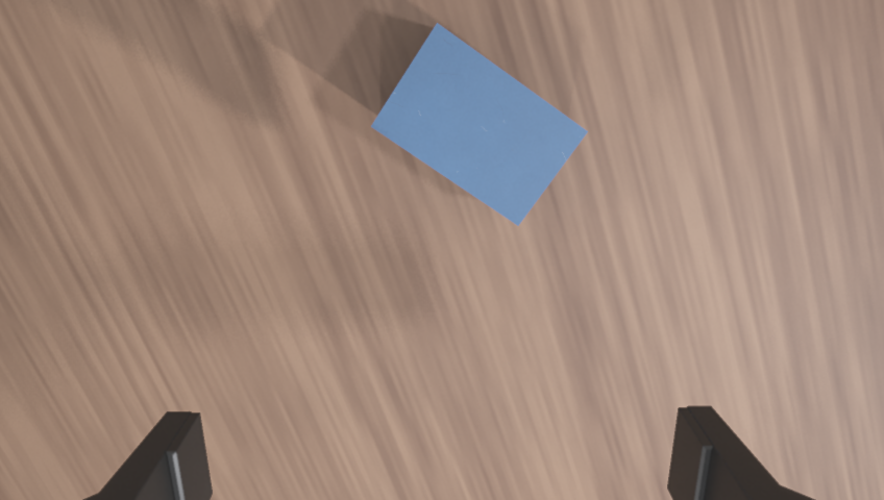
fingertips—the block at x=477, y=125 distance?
Distance is 0.089 m.
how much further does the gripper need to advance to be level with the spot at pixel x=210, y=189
The spot at pixel x=210, y=189 is 0.093 m ahead.
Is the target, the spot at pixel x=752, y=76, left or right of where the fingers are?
Right for the spot at pixel x=752, y=76.
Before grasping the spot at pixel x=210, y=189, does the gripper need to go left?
yes
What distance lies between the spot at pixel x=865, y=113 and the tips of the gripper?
Around 0.180 m to the spot at pixel x=865, y=113.
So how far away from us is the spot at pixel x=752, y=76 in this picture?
It's roughly 0.203 m from the lens.
